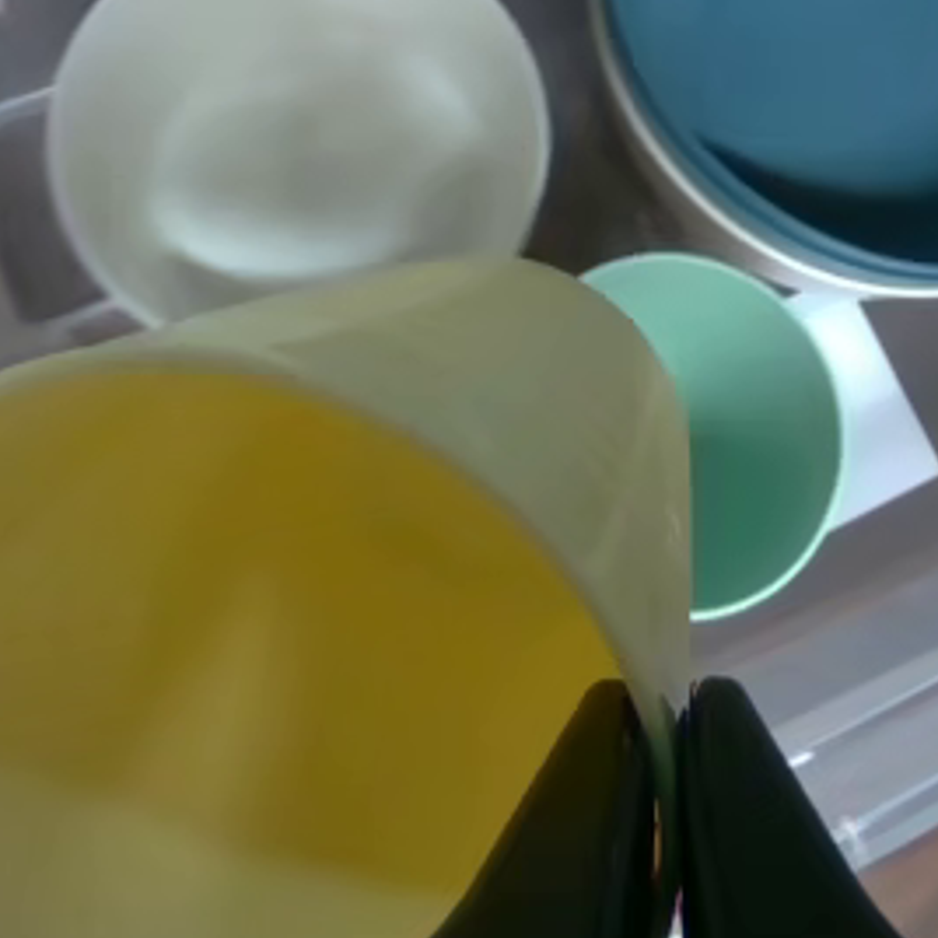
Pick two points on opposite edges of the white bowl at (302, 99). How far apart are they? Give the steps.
Actual span: about 11.9 cm
Edge pixels: (48, 149), (529, 56)
Span in the image = sqrt((529 - 48)^2 + (149 - 56)^2) = 490 px
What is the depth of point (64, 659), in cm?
12.4
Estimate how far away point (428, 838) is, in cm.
13.8
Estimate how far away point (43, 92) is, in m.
0.341
